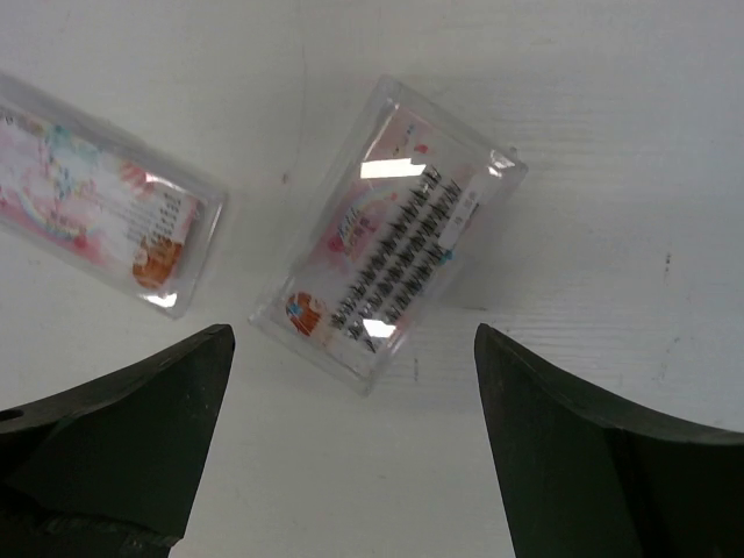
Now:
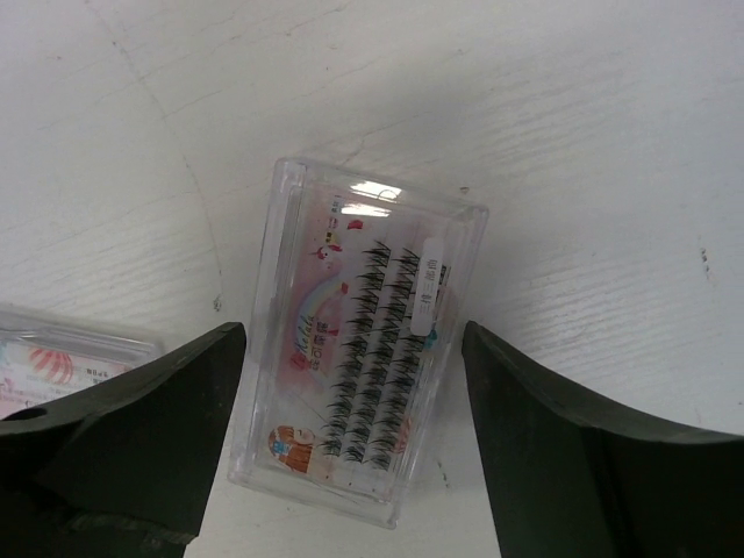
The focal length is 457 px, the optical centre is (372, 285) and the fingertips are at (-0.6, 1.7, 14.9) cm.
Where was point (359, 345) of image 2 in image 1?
[389, 245]
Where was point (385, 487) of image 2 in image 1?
[367, 367]
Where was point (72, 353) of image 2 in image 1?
[156, 176]
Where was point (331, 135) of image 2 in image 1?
[428, 71]
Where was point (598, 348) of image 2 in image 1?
[567, 305]
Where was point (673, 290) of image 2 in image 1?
[638, 277]
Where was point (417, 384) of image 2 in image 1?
[423, 290]
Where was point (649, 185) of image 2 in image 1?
[648, 192]
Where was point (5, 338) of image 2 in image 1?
[101, 146]
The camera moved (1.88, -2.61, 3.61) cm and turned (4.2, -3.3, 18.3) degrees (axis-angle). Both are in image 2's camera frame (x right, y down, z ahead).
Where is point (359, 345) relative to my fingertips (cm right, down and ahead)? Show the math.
Match in image 1: (389, 245)
Lens distortion: small
Without the rotation = (389, 245) rotated by (-4.2, 3.3, -18.3) degrees = (407, 270)
Shift in y = 270 − 345 = -75 px
Pixels from centre = 270 − 285 = -15 px
Depth = (focal length × move down − pixels from centre × move ahead) ÷ shift = (457 × (-2.61) − (-15) × 3.61) ÷ (-75) = (-1192.77 − (-54.15)) ÷ (-75) = -1138.62 ÷ (-75) = 15.2 cm
Right of the camera = (x − centre x) × depth ÷ focal length = (359 − 372) × 15.2 ÷ 457 = -0.4 cm
Down from the camera = (y − centre y) × depth ÷ focal length = (345 − 285) × 15.2 ÷ 457 = 2.0 cm
From the fingertips = (right, down, depth) − fingertips = (-0.4, 2.0, 15.2) − (-0.6, 1.7, 14.9) = (0.2, 0.3, 0.3) cm
If I closed now, would that point be between the fingertips? yes
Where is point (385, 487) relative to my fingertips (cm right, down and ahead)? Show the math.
Match in image 1: (367, 367)
Lens distortion: small
Without the rotation = (367, 367) rotated by (-4.2, 3.3, -18.3) degrees = (425, 395)
Shift in y = 395 − 487 = -92 px
Pixels from centre = 395 − 285 = 110 px
Depth = (focal length × move down − pixels from centre × move ahead) ÷ shift = (457 × (-2.61) − 110 × 3.61) ÷ (-92) = (-1192.77 − 397.1) ÷ (-92) = -1589.87 ÷ (-92) = 17.3 cm
Right of the camera = (x − centre x) × depth ÷ focal length = (385 − 372) × 17.3 ÷ 457 = 0.5 cm
Down from the camera = (y − centre y) × depth ÷ focal length = (487 − 285) × 17.3 ÷ 457 = 7.6 cm
From the fingertips = (right, down, depth) − fingertips = (0.5, 7.6, 17.3) − (-0.6, 1.7, 14.9) = (1.1, 5.9, 2.4) cm
If I closed now, would that point be between the fingertips? no
